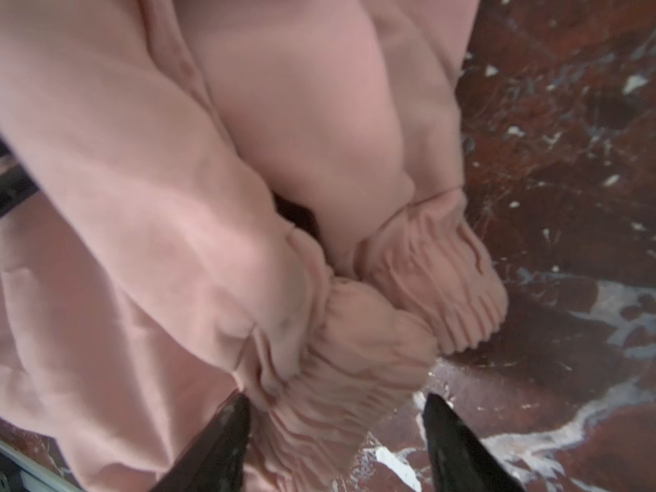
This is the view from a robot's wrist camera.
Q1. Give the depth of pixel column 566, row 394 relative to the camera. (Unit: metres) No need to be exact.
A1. 0.10 m.

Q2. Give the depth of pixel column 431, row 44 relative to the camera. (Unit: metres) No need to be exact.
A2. 0.09 m.

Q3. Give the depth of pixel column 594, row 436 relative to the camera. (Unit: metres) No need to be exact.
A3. 0.10 m.

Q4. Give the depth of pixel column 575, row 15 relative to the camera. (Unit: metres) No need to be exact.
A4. 0.08 m.

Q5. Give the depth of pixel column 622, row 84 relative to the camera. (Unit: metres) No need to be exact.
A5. 0.08 m.

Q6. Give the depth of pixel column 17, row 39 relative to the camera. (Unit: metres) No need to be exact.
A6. 0.05 m.

